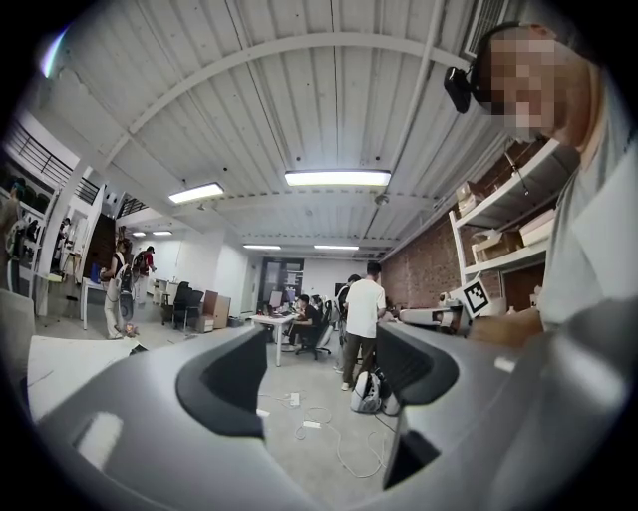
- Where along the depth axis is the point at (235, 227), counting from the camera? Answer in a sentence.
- I'd estimate 396 cm.
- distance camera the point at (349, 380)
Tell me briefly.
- Approximately 157 cm.
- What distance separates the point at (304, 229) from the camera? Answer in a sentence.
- I'd estimate 398 cm.
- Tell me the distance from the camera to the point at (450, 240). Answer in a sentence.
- It's 191 cm away.
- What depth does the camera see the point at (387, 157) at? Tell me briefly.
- Estimated at 165 cm.
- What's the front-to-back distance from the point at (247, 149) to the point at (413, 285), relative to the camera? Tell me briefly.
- Looks like 137 cm.
